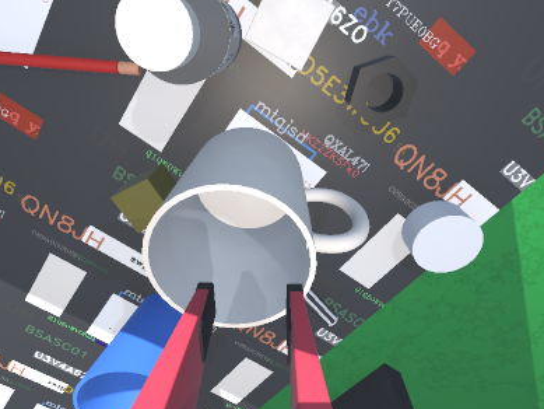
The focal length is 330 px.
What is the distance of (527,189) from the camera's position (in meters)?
1.03

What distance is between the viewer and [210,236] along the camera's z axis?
24.8 cm

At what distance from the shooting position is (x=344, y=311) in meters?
0.32

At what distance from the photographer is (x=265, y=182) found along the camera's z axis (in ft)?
0.52

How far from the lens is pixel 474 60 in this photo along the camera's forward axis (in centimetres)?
21.9

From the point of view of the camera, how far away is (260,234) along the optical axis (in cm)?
26.5

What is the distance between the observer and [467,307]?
1243 mm

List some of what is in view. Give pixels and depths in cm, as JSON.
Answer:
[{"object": "nut", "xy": [396, 98], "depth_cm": 21.9}, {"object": "block", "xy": [288, 20], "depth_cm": 17.7}, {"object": "bottle", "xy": [176, 31], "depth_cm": 12.3}, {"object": "mug", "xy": [242, 229], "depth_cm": 27.5}, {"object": "cylinder", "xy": [442, 237], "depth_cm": 25.2}, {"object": "cube", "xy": [144, 196], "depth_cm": 23.2}]

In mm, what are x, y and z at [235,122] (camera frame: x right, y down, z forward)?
(-28, -61, 240)

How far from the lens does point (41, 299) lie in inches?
12.67
